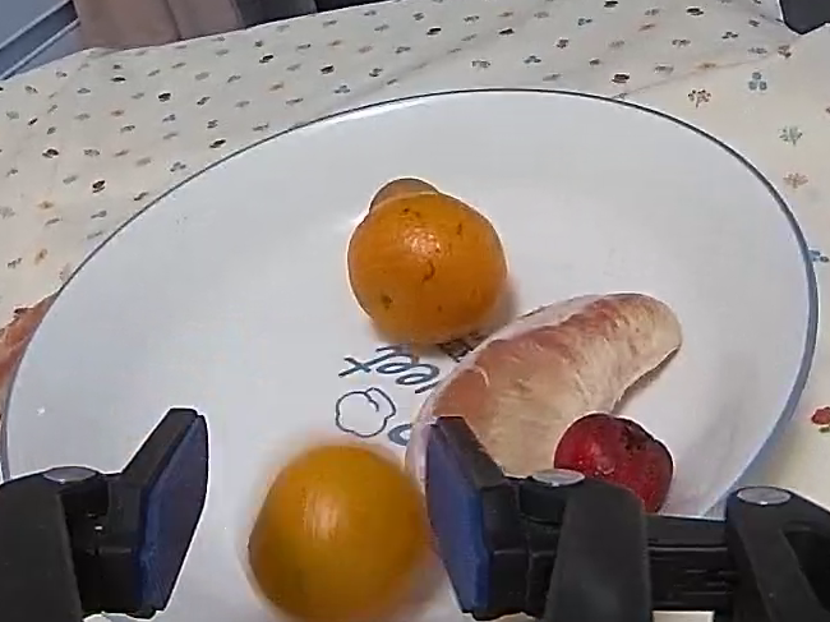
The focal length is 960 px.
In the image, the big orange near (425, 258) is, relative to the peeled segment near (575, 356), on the left.
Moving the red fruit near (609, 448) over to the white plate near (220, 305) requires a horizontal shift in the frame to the left.
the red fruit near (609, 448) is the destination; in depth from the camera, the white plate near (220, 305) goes closer
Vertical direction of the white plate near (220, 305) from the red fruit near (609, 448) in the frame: up
